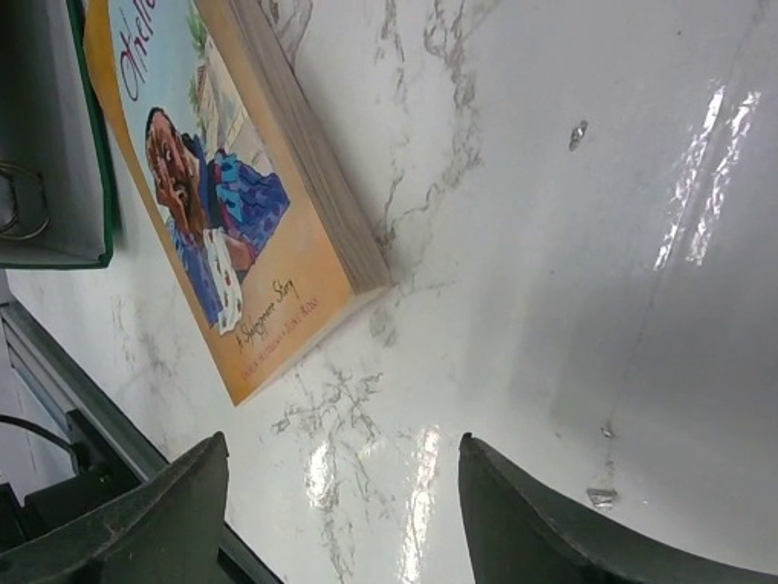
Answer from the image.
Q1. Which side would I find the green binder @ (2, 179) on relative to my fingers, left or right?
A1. Should be left.

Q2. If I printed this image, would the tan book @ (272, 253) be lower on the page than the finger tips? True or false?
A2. False.

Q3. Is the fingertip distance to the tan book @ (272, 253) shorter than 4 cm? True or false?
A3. false

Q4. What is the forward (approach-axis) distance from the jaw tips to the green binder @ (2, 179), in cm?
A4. The green binder @ (2, 179): 33 cm.

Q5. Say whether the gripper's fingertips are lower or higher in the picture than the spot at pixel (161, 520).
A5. The gripper's fingertips are higher in the picture.

